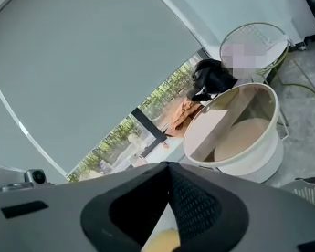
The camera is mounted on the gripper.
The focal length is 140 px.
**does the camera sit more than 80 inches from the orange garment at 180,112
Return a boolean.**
false

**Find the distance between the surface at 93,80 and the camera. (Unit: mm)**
1029 millimetres

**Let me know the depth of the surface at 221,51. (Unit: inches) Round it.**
37 inches

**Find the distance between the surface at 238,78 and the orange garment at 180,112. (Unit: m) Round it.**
0.55 metres

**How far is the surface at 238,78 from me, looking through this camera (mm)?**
919 millimetres

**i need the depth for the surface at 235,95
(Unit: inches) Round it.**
36 inches

